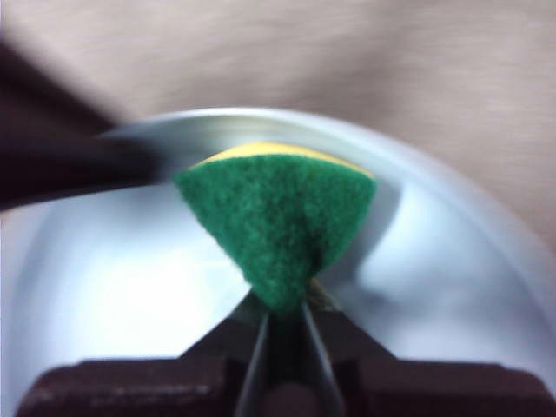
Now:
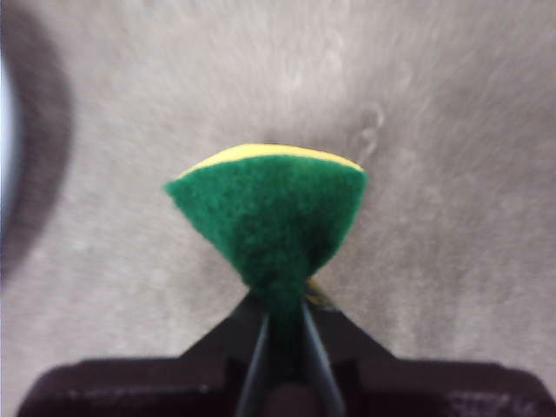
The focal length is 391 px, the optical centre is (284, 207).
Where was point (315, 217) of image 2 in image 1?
moved
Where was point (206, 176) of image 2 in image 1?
moved
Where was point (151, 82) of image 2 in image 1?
[523, 161]
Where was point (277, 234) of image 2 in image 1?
moved
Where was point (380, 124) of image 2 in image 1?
out of view
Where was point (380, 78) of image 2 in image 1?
out of view
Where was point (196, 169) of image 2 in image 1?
moved
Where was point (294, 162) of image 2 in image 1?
moved
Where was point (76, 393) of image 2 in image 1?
on the gripper
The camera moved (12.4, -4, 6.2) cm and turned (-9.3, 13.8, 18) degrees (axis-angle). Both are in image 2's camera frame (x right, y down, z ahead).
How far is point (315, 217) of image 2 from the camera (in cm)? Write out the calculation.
Match in image 1: it moved, so can't triangulate
Depth by eye ≈ 11.2 cm
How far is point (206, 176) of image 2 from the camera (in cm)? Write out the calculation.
Match in image 1: it moved, so can't triangulate
Depth by eye ≈ 11.4 cm
